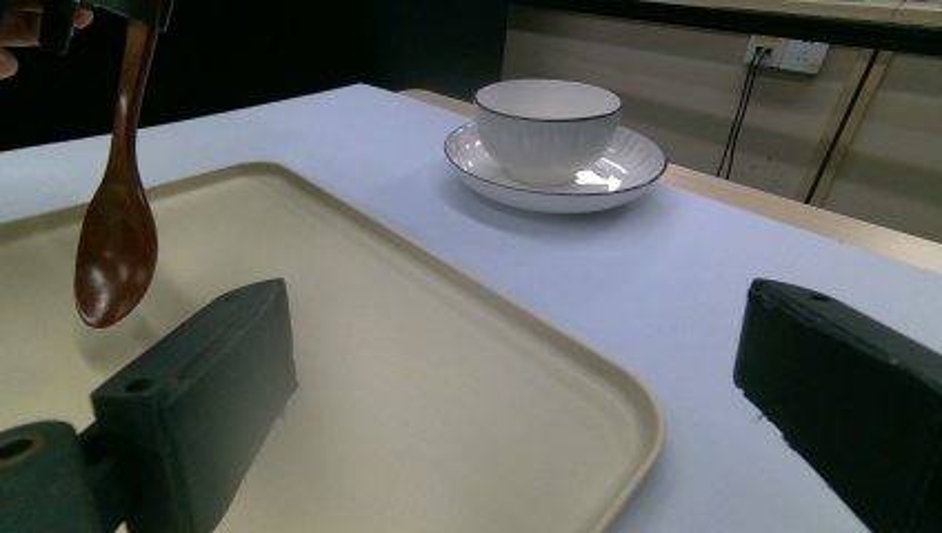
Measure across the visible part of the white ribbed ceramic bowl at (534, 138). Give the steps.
Real span ≈ 9.5 cm
Edge pixels: (480, 133), (612, 133)
Span in pixels = 612 - 480 = 132 px
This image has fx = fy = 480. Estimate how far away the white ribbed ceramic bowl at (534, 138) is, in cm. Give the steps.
Depth = focal length · real span / span in pixels = 480 · 9.5 / 132 = 34.5 cm
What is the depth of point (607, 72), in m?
1.534
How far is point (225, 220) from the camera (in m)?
0.343
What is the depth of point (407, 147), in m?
0.476
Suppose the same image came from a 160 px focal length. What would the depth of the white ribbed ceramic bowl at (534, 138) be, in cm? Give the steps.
Depth = focal length · real span / span in pixels = 160 · 9.5 / 132 = 11.5 cm
